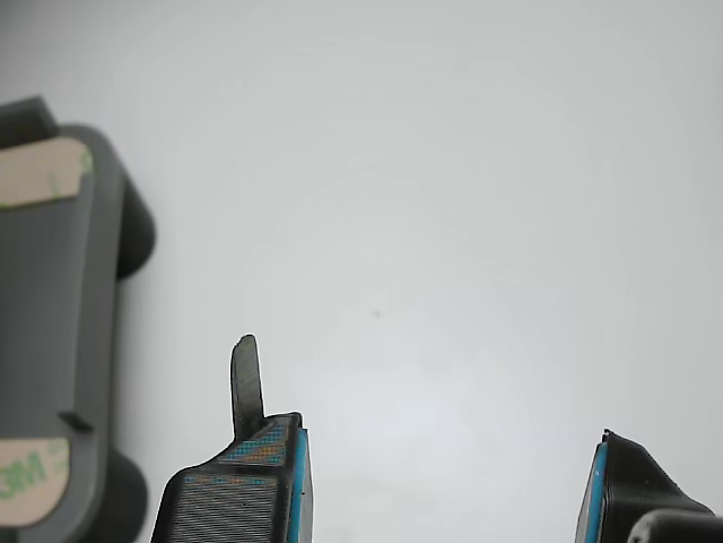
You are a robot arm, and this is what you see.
Going by depth from the camera, is point (443, 493) the nearer one relative to point (400, 189)? True or false?
True

Going by depth from the camera, is point (314, 102) the nearer one relative to point (460, 338)? True or false?
False

Going by depth from the camera, is point (597, 292) the nearer one relative to point (72, 379)? True or false?
False

Guess how far point (520, 223) is from the lens. A rough figure will do. Don't use digits.
Thirty-two centimetres

Point (520, 223) is how far from point (72, 379)? A rough figure will do. Don't use digits.
Nineteen centimetres

